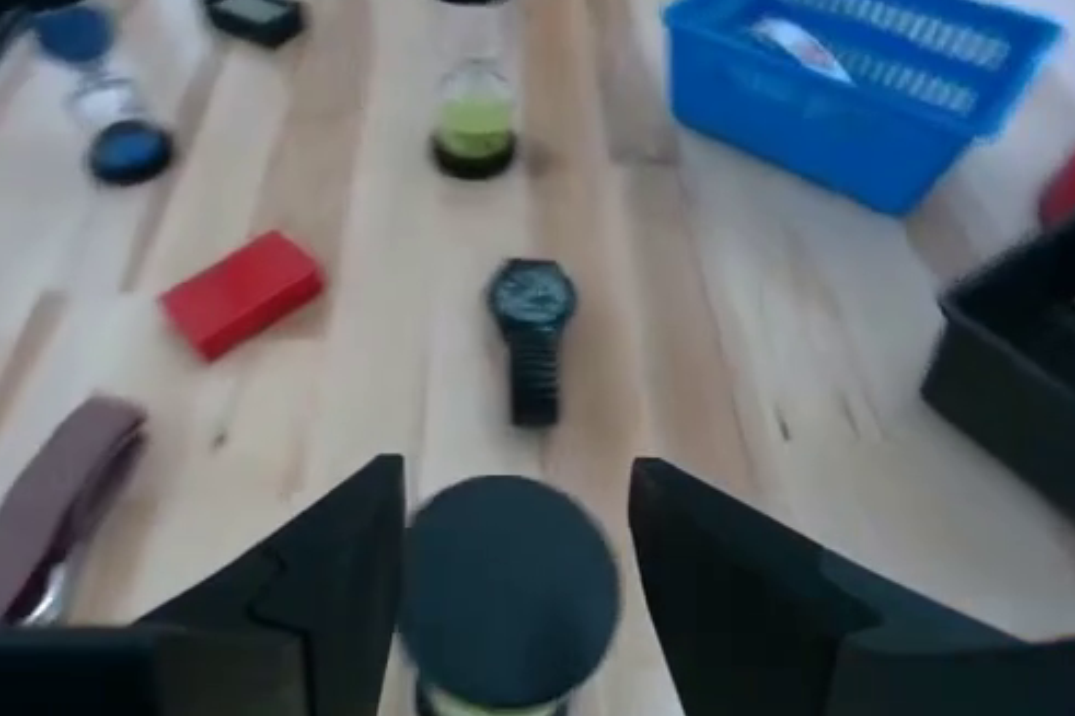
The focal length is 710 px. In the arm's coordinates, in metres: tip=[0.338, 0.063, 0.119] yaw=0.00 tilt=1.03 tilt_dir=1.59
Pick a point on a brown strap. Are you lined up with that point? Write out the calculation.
Brown strap: at (38, 513)
Spot straight below the gripper: (513, 575)
Error right in the image ≈ -0.150 m
Error up in the image ≈ 0.051 m
Image right, in the arm's axes = (cos(yaw), sin(yaw)) = (cos(0.00), sin(0.00)) = (1.000, 0.000)
Image up, in the arm's axes = (-sin(yaw), cos(yaw)) = (0.000, 1.000)
Move = error right × image right + error up × image up = -0.150 × (1.000, 0.000) + 0.051 × (0.000, 1.000) = (-0.150, 0.051) m
New position = tip + move = (0.338, 0.063) + (-0.150, 0.051) = (0.188, 0.114) m
Distance to move = √((-0.150)² + 0.051²) = 0.158 m
Lined up (within 0.02 m)? 0.158 ≥ 0.02, so no
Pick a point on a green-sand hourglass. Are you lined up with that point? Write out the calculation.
Green-sand hourglass: at (478, 128)
Spot straight below the gripper: (513, 575)
Error right in the image ≈ -0.003 m
Error up in the image ≈ 0.251 m
Image right, in the arm's axes = (cos(yaw), sin(yaw)) = (cos(0.00), sin(0.00)) = (1.000, 0.000)
Image up, in the arm's axes = (-sin(yaw), cos(yaw)) = (0.000, 1.000)
Move = error right × image right + error up × image up = -0.003 × (1.000, 0.000) + 0.251 × (0.000, 1.000) = (-0.003, 0.251) m
New position = tip + move = (0.338, 0.063) + (-0.003, 0.251) = (0.335, 0.314) m
Distance to move = √((-0.003)² + 0.251²) = 0.251 m
Lined up (within 0.02 m)? 0.251 ≥ 0.02, so no
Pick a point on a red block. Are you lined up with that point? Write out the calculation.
Red block: at (241, 292)
Spot straight below the gripper: (513, 575)
Error right in the image ≈ -0.103 m
Error up in the image ≈ 0.153 m
Image right, in the arm's axes = (cos(yaw), sin(yaw)) = (cos(0.00), sin(0.00)) = (1.000, 0.000)
Image up, in the arm's axes = (-sin(yaw), cos(yaw)) = (0.000, 1.000)
Move = error right × image right + error up × image up = -0.103 × (1.000, 0.000) + 0.153 × (0.000, 1.000) = (-0.103, 0.153) m
New position = tip + move = (0.338, 0.063) + (-0.103, 0.153) = (0.235, 0.216) m
Distance to move = √((-0.103)² + 0.153²) = 0.184 m
Lined up (within 0.02 m)? 0.184 ≥ 0.02, so no
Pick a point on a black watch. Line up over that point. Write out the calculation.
Black watch: at (530, 327)
Spot straight below the gripper: (513, 575)
Error right in the image ≈ 0.016 m
Error up in the image ≈ 0.131 m
Image right, in the arm's axes = (cos(yaw), sin(yaw)) = (cos(0.00), sin(0.00)) = (1.000, 0.000)
Image up, in the arm's axes = (-sin(yaw), cos(yaw)) = (0.000, 1.000)
Move = error right × image right + error up × image up = 0.016 × (1.000, 0.000) + 0.131 × (0.000, 1.000) = (0.016, 0.131) m
New position = tip + move = (0.338, 0.063) + (0.016, 0.131) = (0.354, 0.194) m
Distance to move = √(0.016² + 0.131²) = 0.132 m
Already lined up (within 0.02 m)? 0.132 ≥ 0.02, so no
